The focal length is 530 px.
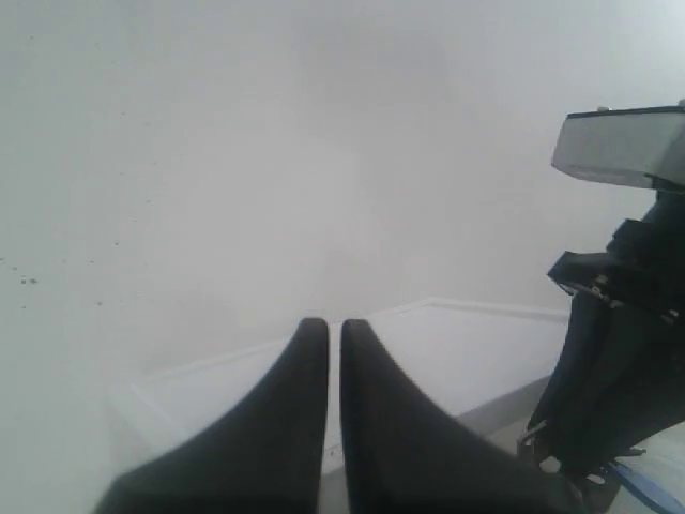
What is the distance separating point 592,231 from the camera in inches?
37.97

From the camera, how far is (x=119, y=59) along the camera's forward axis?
584 millimetres

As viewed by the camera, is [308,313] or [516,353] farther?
[308,313]

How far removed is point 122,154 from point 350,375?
1.870 feet

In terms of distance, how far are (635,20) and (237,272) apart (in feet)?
2.81

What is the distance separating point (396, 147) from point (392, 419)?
69.7 centimetres

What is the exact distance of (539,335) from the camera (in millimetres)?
460

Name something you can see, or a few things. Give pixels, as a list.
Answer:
- blue fob (647, 488)

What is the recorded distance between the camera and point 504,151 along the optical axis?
2.770 ft

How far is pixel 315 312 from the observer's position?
713 millimetres

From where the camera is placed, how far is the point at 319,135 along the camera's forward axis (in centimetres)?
69.6

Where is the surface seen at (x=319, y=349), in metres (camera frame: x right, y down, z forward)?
(-0.004, 0.022, 0.099)

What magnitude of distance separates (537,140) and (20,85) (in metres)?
0.73

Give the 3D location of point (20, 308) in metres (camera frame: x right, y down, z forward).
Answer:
(-0.338, 0.080, 0.562)

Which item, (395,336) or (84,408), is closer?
(395,336)

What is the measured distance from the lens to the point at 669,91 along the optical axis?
1039mm

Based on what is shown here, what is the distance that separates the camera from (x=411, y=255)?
775 millimetres

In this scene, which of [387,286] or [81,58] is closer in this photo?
[81,58]
